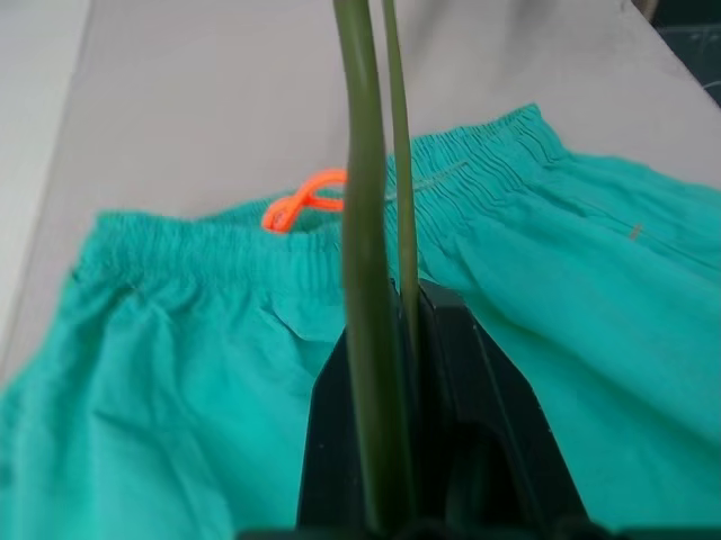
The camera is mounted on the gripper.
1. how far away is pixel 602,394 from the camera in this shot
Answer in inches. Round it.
The camera is 6 in from pixel 602,394.
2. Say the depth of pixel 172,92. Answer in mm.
Looks like 299 mm.
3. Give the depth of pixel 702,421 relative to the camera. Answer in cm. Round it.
The camera is 13 cm from pixel 702,421.
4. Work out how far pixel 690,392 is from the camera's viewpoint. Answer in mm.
134 mm or so.
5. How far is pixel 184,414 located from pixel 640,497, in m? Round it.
Around 0.16 m, point to point.
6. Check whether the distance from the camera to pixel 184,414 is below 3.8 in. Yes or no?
no
